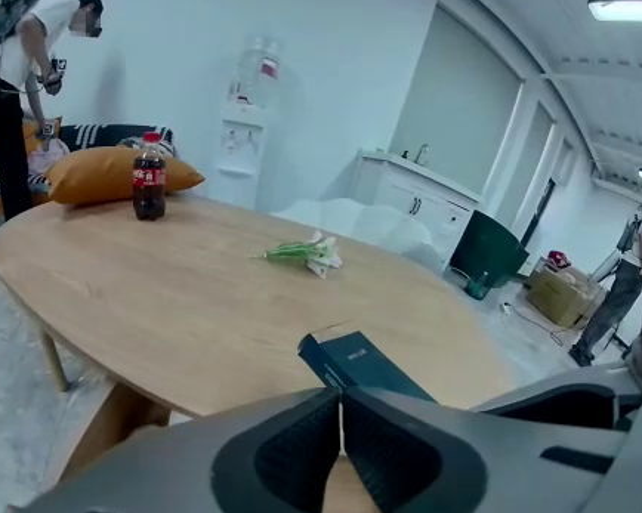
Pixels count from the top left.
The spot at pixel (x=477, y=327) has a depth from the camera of 31.7 centimeters.
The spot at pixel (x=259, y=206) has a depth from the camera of 174.4 centimeters.
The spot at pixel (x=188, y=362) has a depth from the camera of 15.7 centimeters.
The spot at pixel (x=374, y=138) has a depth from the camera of 168.1 centimeters.
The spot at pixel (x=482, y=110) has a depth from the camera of 180.4 centimeters.
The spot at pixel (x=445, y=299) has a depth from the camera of 38.7 centimeters.
